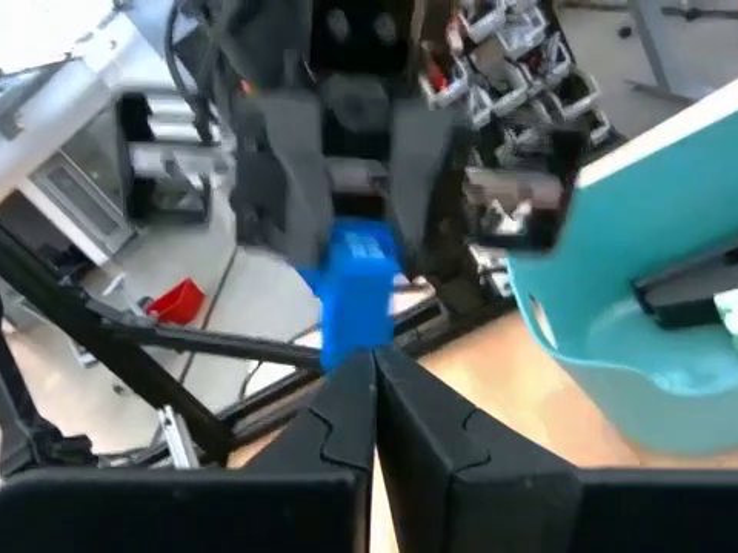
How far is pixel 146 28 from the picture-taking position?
4.37 meters

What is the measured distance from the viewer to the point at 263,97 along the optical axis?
0.17 meters

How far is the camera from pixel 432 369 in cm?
53.0

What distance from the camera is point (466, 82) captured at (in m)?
1.96

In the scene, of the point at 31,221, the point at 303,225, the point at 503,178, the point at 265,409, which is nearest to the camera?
the point at 303,225

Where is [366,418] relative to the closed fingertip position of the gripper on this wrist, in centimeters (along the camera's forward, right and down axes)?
(-3.9, 0.0, 0.1)

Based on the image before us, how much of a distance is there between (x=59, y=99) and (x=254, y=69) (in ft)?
16.75

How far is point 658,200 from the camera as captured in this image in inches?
16.71

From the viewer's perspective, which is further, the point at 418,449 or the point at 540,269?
the point at 540,269

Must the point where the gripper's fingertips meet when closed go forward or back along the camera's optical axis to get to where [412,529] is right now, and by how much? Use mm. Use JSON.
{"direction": "back", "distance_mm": 34}

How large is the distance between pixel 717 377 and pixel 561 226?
232 millimetres

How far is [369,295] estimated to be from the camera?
0.401 feet

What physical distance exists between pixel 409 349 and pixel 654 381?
0.29m

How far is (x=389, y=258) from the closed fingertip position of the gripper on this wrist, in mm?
28

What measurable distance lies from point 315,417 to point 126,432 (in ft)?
10.62

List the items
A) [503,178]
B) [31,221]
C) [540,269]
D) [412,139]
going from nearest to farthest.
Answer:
[412,139] < [503,178] < [540,269] < [31,221]

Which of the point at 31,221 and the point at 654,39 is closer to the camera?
the point at 654,39

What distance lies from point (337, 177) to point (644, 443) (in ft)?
0.94

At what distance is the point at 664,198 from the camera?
1.392ft

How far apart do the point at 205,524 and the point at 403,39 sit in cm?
20.6

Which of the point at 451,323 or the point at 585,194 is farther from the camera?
the point at 451,323

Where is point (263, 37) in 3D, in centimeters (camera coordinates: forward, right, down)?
(24.2, -5.3, -11.8)

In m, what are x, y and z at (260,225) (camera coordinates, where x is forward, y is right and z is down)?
(0.184, -0.041, -0.019)

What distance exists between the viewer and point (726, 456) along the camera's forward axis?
325 mm

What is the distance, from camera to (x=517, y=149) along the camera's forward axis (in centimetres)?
21.2

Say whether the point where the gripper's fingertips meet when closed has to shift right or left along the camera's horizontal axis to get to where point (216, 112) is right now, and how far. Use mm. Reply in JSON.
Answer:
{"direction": "left", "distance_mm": 63}

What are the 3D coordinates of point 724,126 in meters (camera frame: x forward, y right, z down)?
(0.414, 0.277, -0.117)
